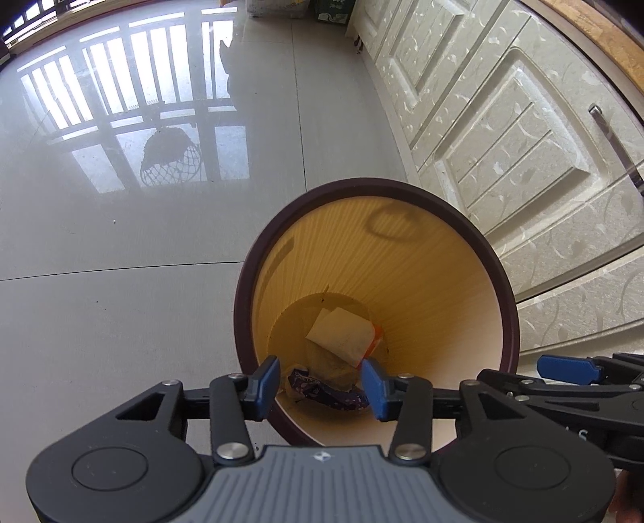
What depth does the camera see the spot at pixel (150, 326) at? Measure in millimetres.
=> Roughly 414 mm.
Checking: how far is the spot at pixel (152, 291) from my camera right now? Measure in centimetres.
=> Roughly 43.1 cm.
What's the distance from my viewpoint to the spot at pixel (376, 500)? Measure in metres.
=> Roughly 0.045 m.
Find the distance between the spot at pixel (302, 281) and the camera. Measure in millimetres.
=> Roughly 395 mm.
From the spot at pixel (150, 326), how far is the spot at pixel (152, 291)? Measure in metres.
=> Roughly 0.059 m.
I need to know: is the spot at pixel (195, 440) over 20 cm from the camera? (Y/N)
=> Y.
